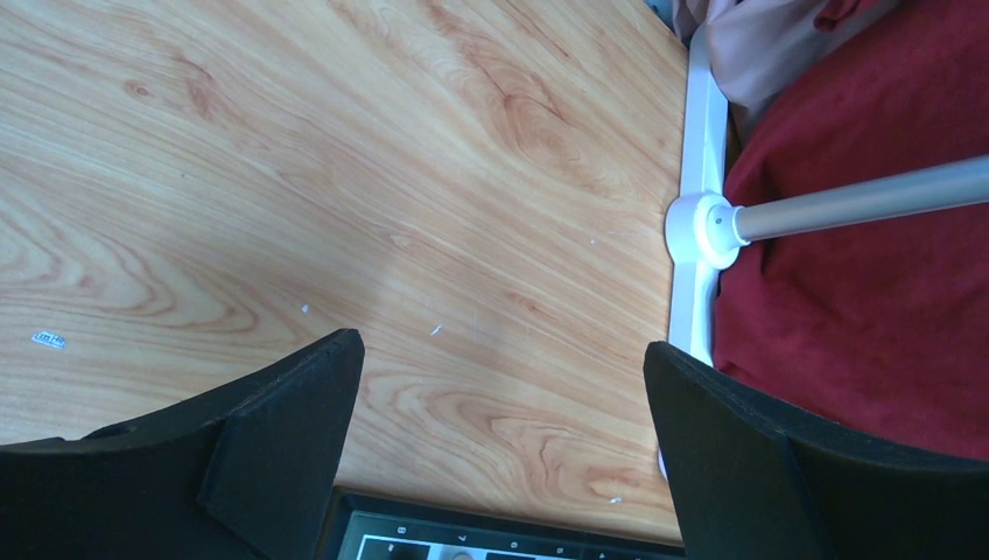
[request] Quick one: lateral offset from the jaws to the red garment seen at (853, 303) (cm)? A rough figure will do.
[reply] 24 centimeters right.
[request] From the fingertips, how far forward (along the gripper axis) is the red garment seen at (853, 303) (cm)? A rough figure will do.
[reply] Around 13 centimeters to go.
